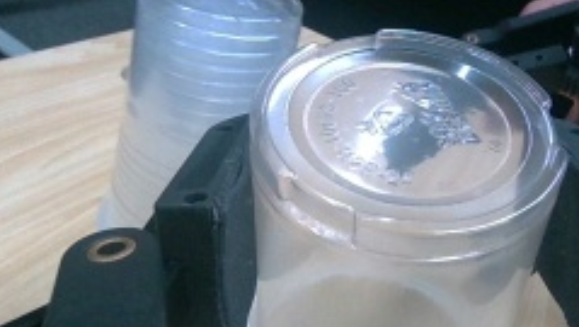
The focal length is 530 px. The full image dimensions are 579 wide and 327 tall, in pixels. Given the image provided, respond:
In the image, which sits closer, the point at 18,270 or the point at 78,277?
the point at 78,277

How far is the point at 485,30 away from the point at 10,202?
0.943ft

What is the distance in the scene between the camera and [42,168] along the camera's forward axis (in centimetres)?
36.4

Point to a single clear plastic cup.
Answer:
[383, 211]

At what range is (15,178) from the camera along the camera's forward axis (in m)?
0.35

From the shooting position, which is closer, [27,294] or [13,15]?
[27,294]

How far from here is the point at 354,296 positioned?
0.265ft

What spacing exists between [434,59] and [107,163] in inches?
12.55

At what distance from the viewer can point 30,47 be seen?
1707 millimetres

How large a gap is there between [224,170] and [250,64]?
0.08 m

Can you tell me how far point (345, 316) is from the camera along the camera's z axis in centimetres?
8.3

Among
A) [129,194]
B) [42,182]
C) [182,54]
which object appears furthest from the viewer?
[42,182]

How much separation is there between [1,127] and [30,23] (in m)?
1.66

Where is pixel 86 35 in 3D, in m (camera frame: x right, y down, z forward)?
(-0.685, -0.439, 1.849)

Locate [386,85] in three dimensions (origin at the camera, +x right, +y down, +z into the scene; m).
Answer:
(0.018, -0.014, 0.095)

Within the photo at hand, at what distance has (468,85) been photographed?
0.09 m

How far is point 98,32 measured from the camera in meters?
1.88

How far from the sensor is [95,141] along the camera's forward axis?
0.40 meters
